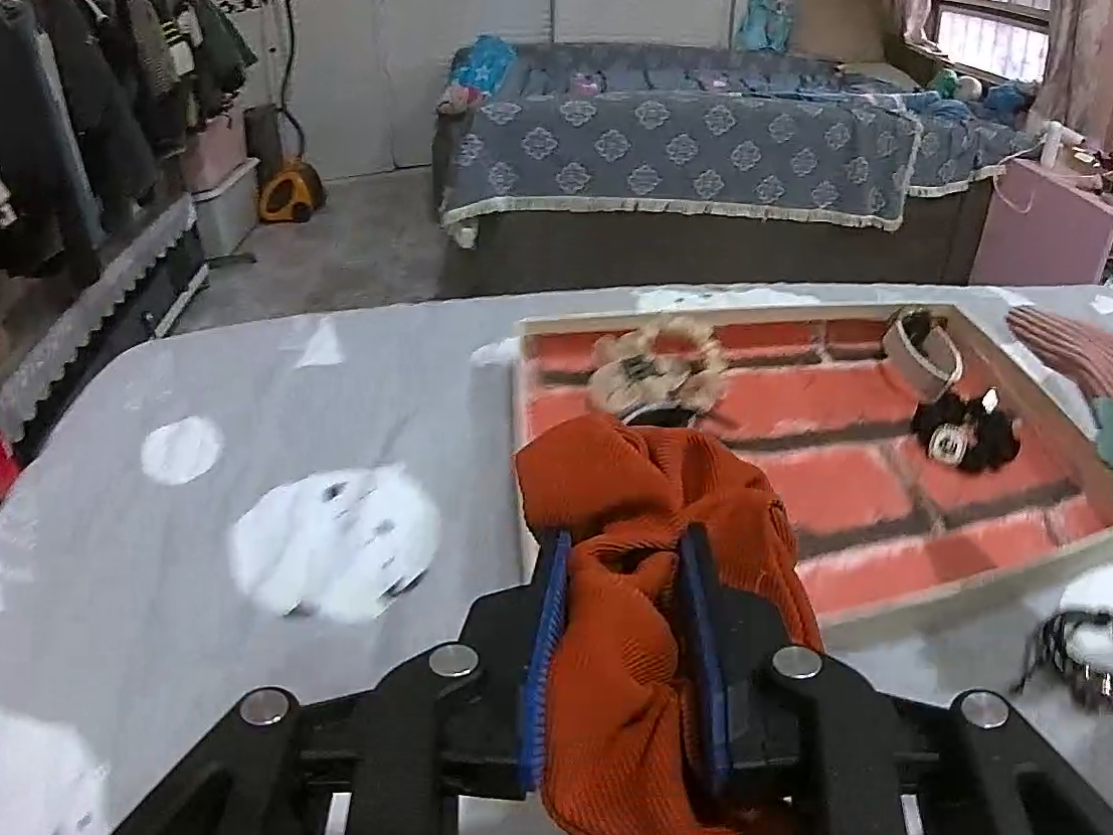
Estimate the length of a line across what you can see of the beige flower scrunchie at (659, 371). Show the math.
True size: about 7.9 cm
Edge pixels: (594, 368), (724, 374)
Apparent size = sqrt((724 - 594)^2 + (374 - 368)^2) = 130 px
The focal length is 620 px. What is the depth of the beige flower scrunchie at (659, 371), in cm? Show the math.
Depth = focal length * true size / apparent size = 620 * 7.9 / 130 = 37.7 cm
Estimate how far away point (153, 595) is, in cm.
23.2
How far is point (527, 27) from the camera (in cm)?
291.5
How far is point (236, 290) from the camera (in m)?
2.103
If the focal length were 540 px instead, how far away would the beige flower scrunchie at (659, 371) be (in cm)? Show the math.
Depth = focal length * true size / apparent size = 540 * 7.9 / 130 = 32.8 cm
